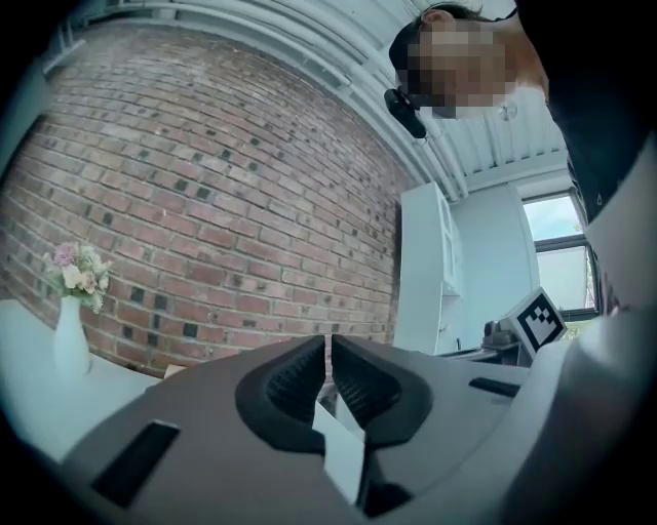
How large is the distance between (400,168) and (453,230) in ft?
2.59

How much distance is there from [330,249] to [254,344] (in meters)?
0.49

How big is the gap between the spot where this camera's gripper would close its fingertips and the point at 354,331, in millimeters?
716

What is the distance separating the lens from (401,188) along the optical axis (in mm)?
1280

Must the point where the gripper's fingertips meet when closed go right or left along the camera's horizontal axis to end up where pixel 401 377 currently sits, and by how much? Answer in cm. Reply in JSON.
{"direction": "right", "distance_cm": 2.1}

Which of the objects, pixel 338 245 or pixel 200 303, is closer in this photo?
pixel 200 303

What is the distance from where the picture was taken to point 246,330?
457 millimetres

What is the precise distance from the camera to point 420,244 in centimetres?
88.7

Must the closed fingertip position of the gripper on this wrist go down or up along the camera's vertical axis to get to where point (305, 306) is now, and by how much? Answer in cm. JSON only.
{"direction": "down", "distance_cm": 12.8}

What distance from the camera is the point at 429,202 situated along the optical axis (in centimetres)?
89.8

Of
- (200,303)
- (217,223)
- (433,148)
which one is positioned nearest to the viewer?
(200,303)

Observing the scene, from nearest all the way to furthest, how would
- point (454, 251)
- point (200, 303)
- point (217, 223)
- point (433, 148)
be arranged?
1. point (200, 303)
2. point (217, 223)
3. point (454, 251)
4. point (433, 148)

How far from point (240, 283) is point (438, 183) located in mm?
2214

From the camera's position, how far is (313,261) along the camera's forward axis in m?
0.64

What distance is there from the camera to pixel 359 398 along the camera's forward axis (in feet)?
0.22

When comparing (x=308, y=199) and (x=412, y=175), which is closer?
(x=308, y=199)

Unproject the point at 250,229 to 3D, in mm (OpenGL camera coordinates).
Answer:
(-269, 109, -501)

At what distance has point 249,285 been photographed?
482mm

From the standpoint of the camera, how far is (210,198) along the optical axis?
424 mm

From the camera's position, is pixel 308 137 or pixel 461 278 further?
pixel 461 278

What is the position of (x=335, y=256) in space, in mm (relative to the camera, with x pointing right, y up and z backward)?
(30, 17, -713)

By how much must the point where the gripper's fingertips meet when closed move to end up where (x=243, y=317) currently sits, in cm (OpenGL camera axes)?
(-28.6, -13.4, -34.8)

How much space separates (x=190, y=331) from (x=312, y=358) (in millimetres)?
512

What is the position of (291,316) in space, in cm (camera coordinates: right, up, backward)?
(-14.1, -21.1, -55.7)

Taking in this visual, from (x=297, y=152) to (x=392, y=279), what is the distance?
0.94m

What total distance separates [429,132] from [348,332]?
5.863 feet

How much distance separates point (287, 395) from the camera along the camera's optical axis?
0.06m
